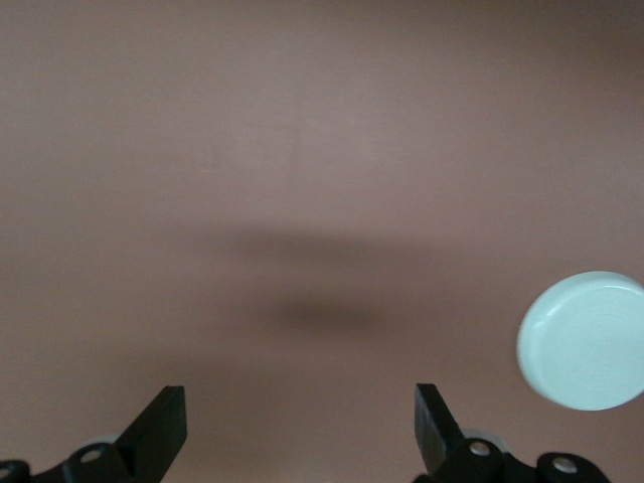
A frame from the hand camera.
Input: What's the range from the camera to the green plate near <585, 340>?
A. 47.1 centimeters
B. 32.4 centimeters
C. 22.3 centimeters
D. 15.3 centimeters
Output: A.
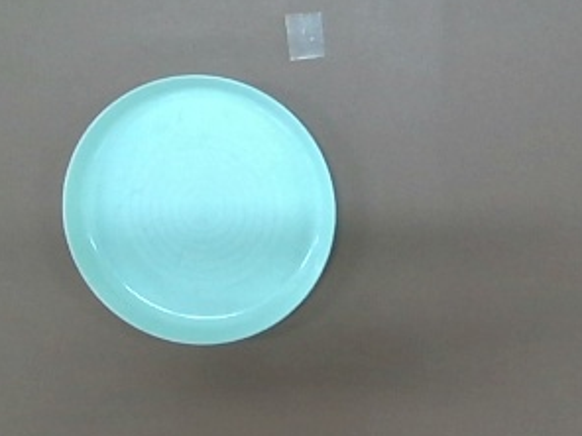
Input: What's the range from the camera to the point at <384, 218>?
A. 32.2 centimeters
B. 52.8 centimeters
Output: B.
